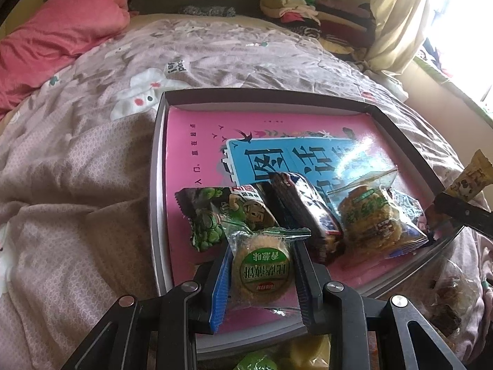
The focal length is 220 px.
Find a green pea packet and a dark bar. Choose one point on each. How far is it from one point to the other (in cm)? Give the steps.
Green pea packet: at (214, 220), depth ≈ 11.9 cm
Dark bar: at (304, 217), depth ≈ 13.0 cm
Gap in the image plane ≈ 5.3 cm
Depth gap = 13.0 - 11.9 = 1.1 cm
Distance = √(gap in the image plane² + depth gap²) = √(5.3² + 1.1²) = 5.4 cm
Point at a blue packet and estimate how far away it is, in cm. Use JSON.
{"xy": [408, 227], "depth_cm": 13.3}
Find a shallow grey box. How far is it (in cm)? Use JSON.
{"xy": [158, 168], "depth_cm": 14.2}
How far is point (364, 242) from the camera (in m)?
0.128
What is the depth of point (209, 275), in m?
0.086
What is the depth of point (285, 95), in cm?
24.4
